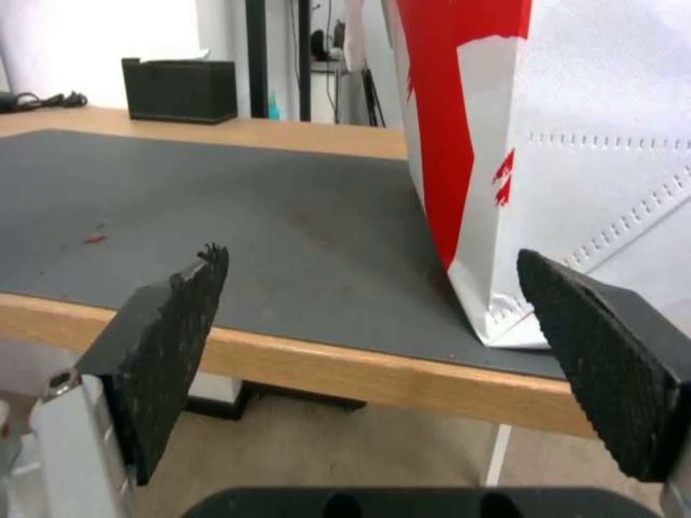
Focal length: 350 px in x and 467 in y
<question>Estimate depth: the spot at (232, 56). Report lengths in cm.</question>
<answer>102.9 cm</answer>
<question>what is distance of the spot at (335, 470) to the camera
Report lengths in cm.</question>
<answer>105.6 cm</answer>
<question>For the log: distance between the spot at (669, 87) and the spot at (323, 359)? Report lengths in cm.</question>
<answer>23.0 cm</answer>
